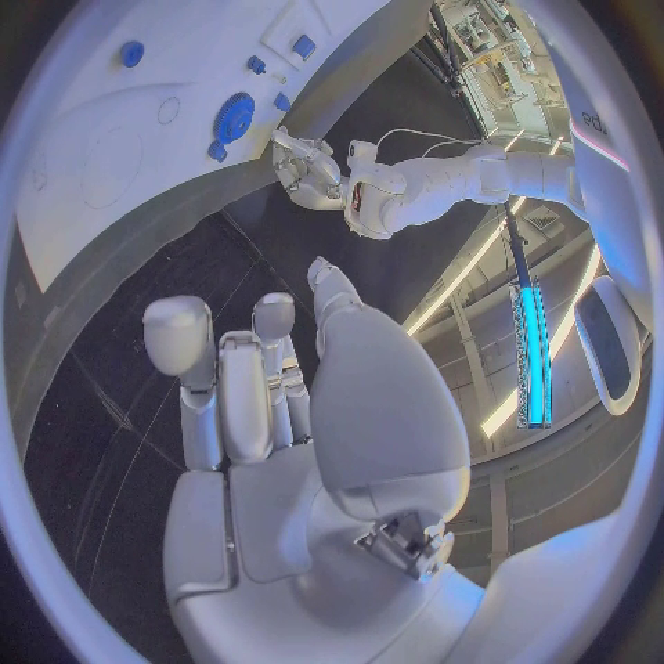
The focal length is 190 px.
<question>I need to know: is pixel x=465, y=385 over 1 m from the camera? True or false?</question>
<answer>True</answer>
<question>Next: pixel x=170, y=237 or pixel x=226, y=282, which is closer to the camera?</question>
<answer>Pixel x=170, y=237, by the look of it.</answer>
<question>Based on this photo, what's the distance between pixel x=466, y=231 and pixel x=469, y=335?</question>
<answer>Around 1.355 m, point to point.</answer>
<question>Which object lies further away from the lens, pixel x=469, y=335 or pixel x=227, y=139?</question>
<answer>The farther one is pixel x=469, y=335.</answer>
<question>From this vantage point, how far off is pixel x=466, y=231?</question>
<answer>Close to 1.131 m.</answer>
<question>Is distance camera to pixel x=257, y=224 smaller than 0.3 m? True or false?</question>
<answer>False</answer>
<question>What is the direct line distance between pixel x=465, y=385 and pixel x=257, y=224?</question>
<answer>~2.732 m</answer>
